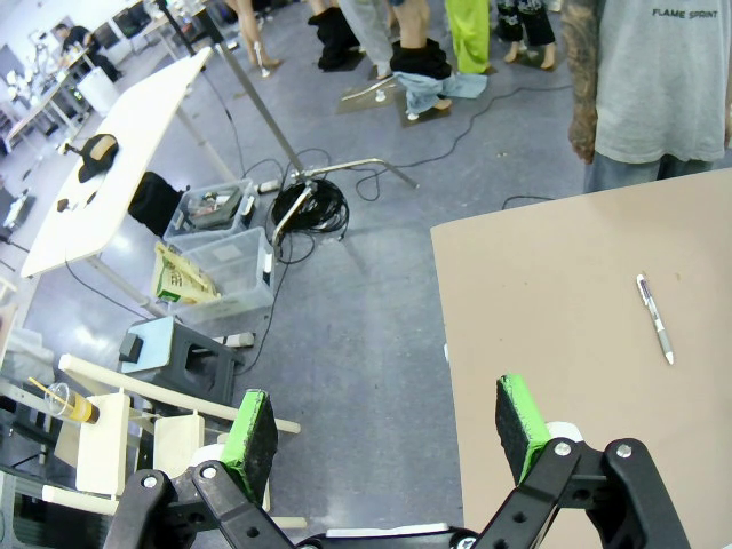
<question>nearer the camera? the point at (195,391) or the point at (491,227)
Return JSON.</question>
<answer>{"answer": "point at (491,227)"}</answer>
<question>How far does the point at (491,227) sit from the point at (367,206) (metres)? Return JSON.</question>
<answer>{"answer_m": 1.37}</answer>
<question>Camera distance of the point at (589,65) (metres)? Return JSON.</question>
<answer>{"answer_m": 0.58}</answer>
